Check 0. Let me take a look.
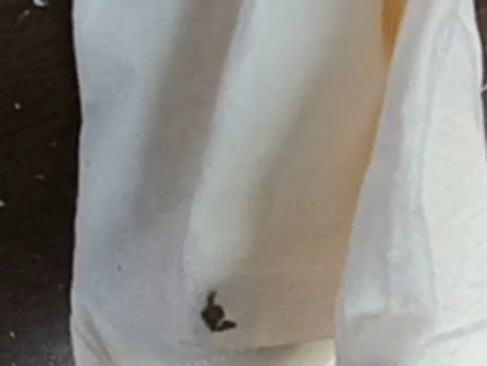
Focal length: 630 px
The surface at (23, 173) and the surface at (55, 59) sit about 29 millimetres from each other.
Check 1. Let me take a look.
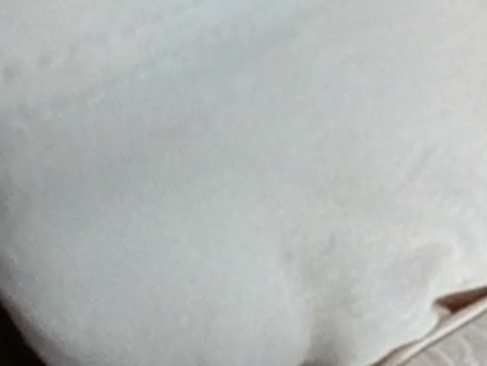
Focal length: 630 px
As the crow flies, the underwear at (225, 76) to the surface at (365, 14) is 22 millimetres.
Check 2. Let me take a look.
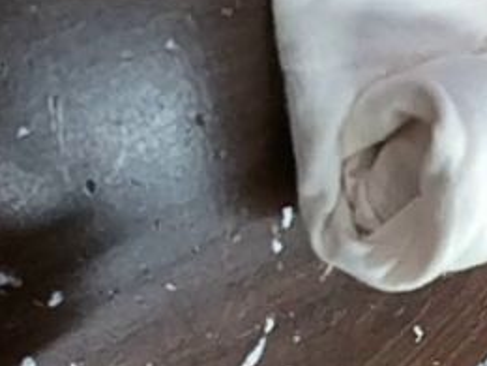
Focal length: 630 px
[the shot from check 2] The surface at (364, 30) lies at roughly 130 millimetres from the camera.
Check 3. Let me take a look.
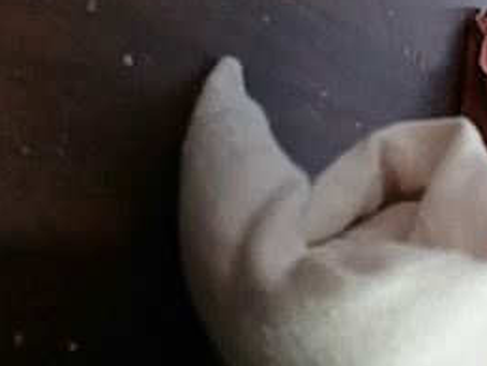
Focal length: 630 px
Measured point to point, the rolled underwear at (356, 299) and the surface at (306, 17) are 72 millimetres apart.
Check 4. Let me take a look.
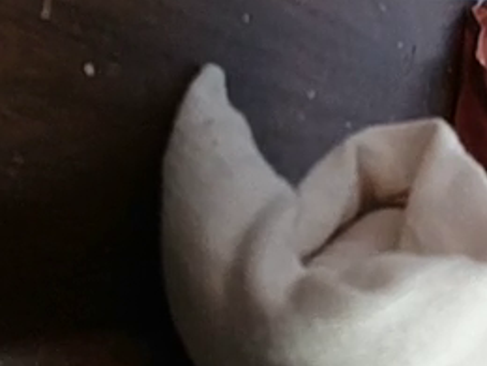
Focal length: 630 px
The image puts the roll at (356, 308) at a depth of 66 millimetres.
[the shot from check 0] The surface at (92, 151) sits 142 millimetres from the camera.
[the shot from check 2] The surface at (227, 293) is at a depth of 140 millimetres.
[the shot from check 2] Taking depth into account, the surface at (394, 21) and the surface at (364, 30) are 9 millimetres apart.
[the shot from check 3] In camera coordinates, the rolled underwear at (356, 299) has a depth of 70 millimetres.
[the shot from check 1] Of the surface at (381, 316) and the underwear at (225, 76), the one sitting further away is the surface at (381, 316).
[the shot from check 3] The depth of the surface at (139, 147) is 80 millimetres.
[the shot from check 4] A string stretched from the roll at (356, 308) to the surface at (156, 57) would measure 40 millimetres.
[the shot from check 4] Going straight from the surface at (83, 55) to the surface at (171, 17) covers 18 millimetres.
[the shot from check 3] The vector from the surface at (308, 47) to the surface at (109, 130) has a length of 65 millimetres.
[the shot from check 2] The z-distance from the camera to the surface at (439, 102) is 114 millimetres.
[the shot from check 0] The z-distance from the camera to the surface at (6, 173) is 154 millimetres.
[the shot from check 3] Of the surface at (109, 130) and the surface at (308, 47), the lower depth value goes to the surface at (109, 130).
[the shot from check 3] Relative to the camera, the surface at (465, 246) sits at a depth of 78 millimetres.
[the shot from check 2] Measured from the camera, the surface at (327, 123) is 127 millimetres away.
